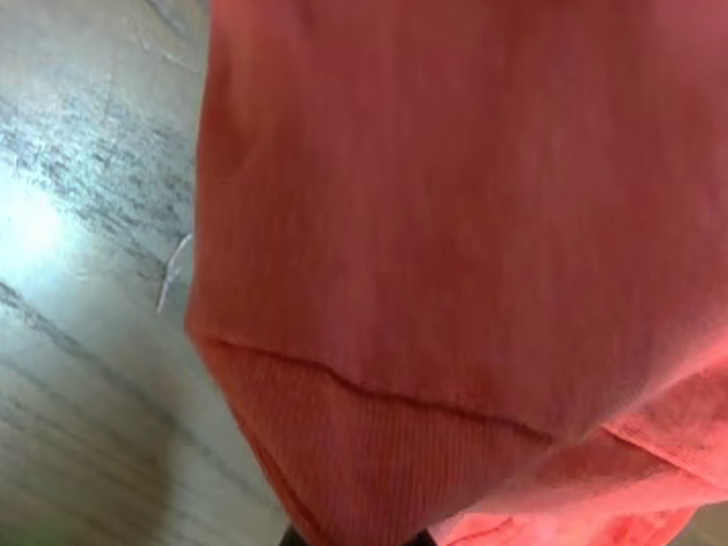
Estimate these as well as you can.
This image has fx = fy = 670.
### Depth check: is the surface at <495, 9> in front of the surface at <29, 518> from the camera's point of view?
yes

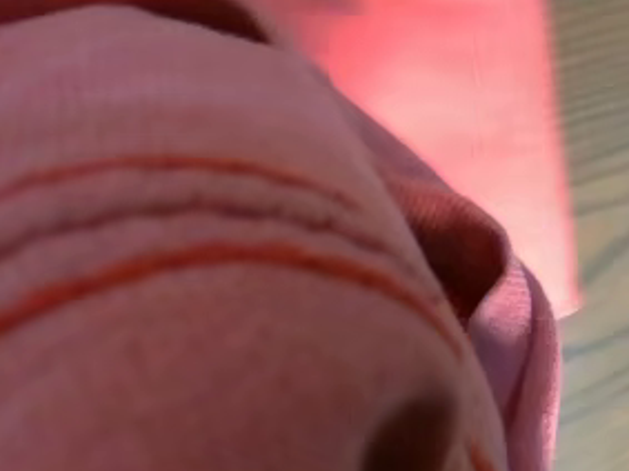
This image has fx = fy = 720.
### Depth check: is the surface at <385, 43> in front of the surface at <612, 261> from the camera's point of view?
yes

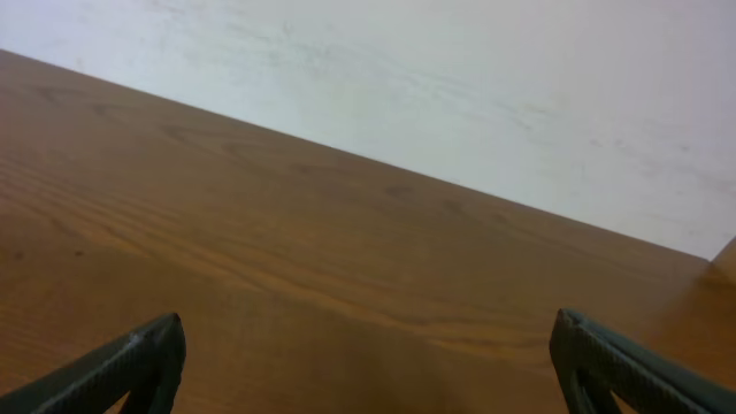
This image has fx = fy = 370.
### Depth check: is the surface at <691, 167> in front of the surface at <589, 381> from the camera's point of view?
no

